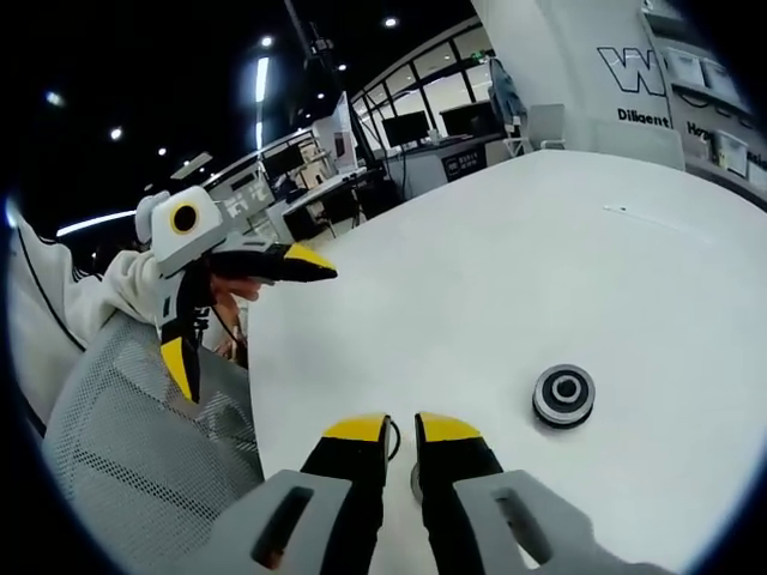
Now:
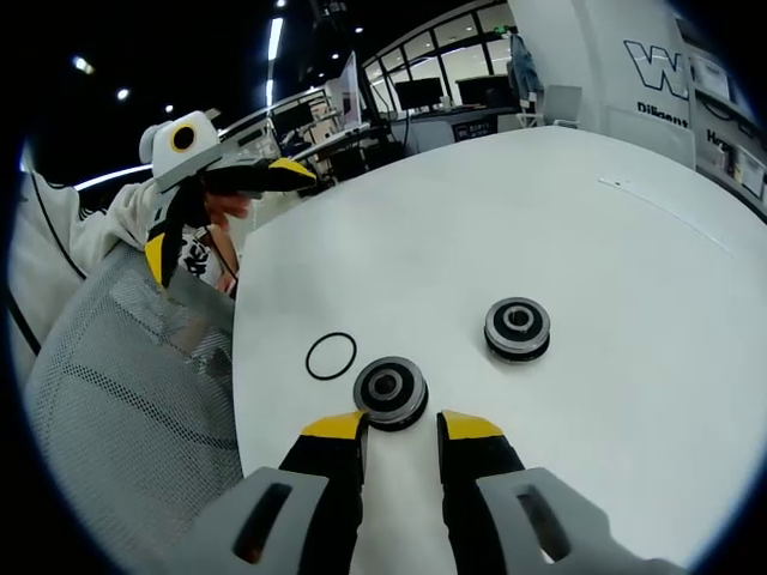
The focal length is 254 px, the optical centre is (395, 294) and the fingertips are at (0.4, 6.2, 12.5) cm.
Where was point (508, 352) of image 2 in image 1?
[557, 423]
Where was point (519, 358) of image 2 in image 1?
[566, 426]
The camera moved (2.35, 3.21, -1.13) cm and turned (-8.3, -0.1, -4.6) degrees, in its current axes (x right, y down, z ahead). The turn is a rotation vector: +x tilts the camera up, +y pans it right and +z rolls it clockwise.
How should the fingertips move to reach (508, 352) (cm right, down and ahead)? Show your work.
Same point in image 1: (557, 423)
Lens distortion: too large to triangulate
Estimated depth ≈ 13.3 cm
Right of the camera ≈ 6.5 cm
Down from the camera ≈ 3.3 cm
Offset = (right, down, depth) - fingertips = (6.5, 3.3, 13.3) - (0.4, 6.2, 12.5) = (6.1, -2.9, 0.8) cm
Between the fingers? no
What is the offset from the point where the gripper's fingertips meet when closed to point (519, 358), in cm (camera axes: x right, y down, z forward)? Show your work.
Same point in image 1: (566, 426)
Lens distortion: too large to triangulate
Estimated depth ≈ 13.2 cm
Right of the camera ≈ 7.2 cm
Down from the camera ≈ 3.7 cm
Offset = (right, down, depth) - fingertips = (7.2, 3.7, 13.2) - (0.4, 6.2, 12.5) = (6.8, -2.5, 0.7) cm
Between the fingers? no
